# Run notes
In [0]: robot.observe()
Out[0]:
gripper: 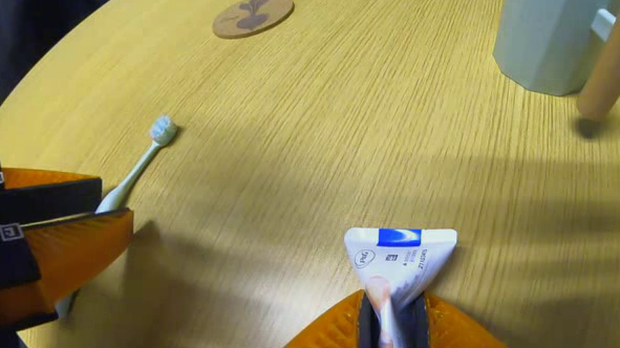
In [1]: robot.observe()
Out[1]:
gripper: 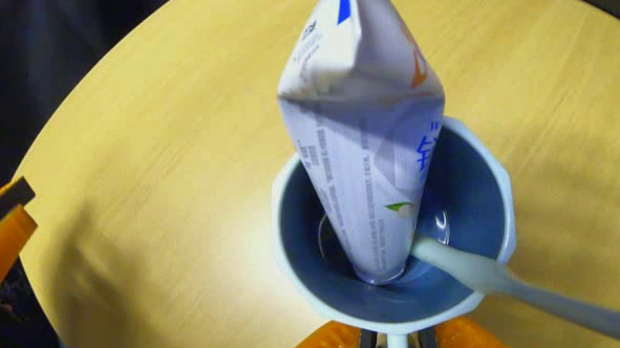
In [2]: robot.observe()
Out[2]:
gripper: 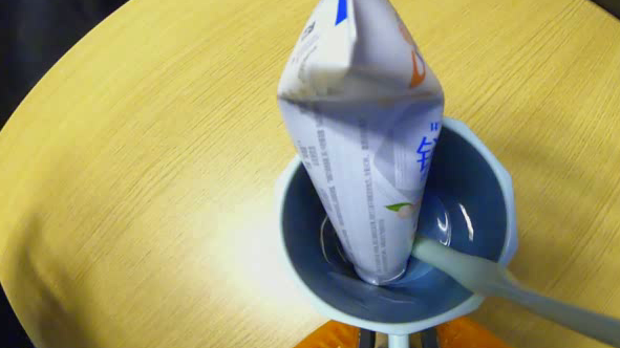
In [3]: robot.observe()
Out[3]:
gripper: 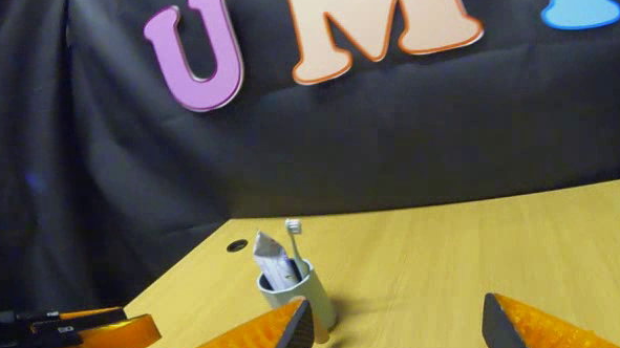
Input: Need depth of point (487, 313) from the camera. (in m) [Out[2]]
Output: 0.151 m
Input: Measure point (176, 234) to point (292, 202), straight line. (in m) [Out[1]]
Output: 0.159 m
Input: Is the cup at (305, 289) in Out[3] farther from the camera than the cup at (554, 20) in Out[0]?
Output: Yes
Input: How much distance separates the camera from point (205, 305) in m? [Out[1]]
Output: 0.199 m
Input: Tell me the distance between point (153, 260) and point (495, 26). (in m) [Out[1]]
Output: 0.342 m
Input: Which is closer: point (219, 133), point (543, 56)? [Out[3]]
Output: Point (543, 56)
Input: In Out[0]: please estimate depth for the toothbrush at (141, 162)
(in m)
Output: 0.222 m
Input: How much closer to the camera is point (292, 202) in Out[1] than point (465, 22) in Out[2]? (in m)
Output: 0.116 m
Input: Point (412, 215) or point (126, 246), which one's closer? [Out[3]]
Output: Point (412, 215)
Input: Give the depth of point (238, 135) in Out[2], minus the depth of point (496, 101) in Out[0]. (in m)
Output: 0.039 m
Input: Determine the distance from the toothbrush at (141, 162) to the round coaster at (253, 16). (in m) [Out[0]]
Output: 0.190 m
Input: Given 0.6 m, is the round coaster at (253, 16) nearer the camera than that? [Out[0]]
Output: Yes
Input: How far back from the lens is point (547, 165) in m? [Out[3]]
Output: 0.561 m
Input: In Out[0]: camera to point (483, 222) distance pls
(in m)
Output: 0.149 m
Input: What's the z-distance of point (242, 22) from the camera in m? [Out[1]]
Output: 0.307 m
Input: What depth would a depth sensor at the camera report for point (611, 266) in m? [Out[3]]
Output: 0.283 m
